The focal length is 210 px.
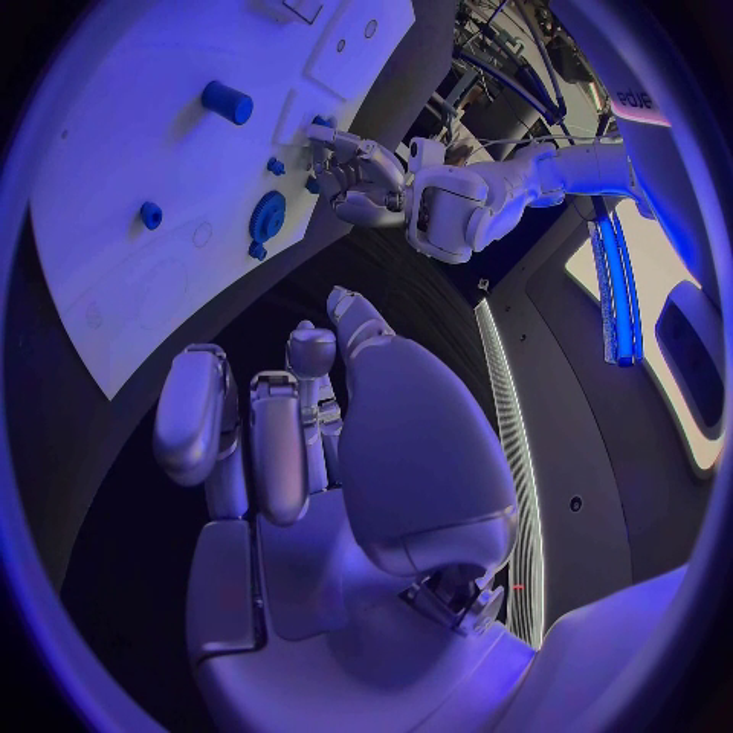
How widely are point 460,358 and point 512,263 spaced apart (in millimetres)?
1895

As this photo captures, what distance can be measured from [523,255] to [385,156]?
330.9 centimetres

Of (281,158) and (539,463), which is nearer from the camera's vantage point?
(281,158)

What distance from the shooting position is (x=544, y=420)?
1255 mm

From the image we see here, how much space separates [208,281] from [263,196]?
0.108m

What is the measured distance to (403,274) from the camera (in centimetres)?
178.0

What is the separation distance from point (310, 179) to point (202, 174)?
0.651ft

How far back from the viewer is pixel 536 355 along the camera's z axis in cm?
157.2

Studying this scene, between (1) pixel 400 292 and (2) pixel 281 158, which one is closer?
(2) pixel 281 158

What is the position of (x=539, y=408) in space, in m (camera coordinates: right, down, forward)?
(1.517, 0.284, 1.337)

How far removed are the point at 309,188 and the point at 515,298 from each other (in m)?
2.832

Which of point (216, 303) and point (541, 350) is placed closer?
point (216, 303)

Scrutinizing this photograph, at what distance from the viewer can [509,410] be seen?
158.9 cm

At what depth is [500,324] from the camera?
7.253 ft

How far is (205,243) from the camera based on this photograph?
164 mm

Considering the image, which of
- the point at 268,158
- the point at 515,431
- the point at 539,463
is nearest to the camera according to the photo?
the point at 268,158

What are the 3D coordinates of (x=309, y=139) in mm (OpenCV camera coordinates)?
(-64, -227, 192)

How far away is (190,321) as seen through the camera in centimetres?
21.4

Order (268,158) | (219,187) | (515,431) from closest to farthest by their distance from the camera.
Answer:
(219,187)
(268,158)
(515,431)

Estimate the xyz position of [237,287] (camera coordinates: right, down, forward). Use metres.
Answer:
(-0.200, -0.103, 0.291)

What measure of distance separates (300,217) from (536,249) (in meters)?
3.329

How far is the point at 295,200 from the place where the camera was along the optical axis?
280 millimetres

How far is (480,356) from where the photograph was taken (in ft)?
6.739
